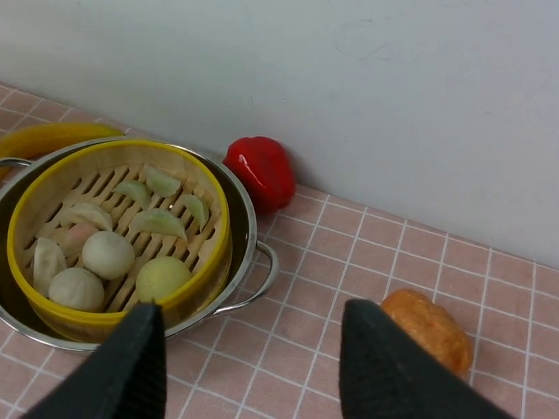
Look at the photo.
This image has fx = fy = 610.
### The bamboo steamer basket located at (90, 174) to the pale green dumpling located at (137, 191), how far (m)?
Straight line: 0.06m.

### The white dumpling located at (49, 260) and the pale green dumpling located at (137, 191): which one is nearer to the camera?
It looks like the white dumpling is nearer.

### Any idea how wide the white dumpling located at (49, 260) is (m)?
Best guess: 0.03m.

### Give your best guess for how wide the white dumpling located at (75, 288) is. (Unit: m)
Around 0.05m, I'd say.

